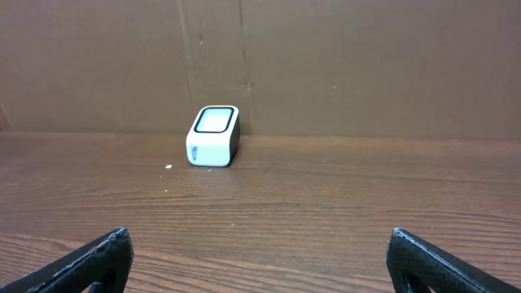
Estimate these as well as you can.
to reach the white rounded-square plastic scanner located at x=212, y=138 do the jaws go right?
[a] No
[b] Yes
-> [a] No
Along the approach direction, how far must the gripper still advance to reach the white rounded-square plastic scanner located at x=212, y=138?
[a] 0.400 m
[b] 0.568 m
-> [a] 0.400 m
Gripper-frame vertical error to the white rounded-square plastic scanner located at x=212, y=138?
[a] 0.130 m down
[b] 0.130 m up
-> [a] 0.130 m down
